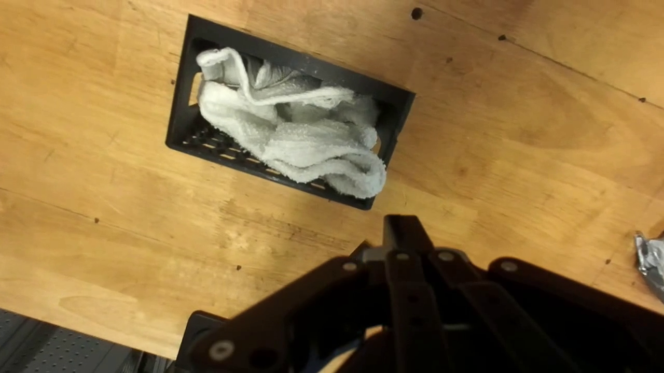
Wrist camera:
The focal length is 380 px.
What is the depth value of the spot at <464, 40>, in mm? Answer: 329 mm.
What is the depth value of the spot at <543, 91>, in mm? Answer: 343 mm.
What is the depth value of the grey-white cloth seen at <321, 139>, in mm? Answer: 222 mm.
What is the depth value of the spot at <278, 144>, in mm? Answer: 229 mm.
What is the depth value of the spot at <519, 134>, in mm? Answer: 356 mm.
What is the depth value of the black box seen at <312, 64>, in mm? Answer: 207 mm.
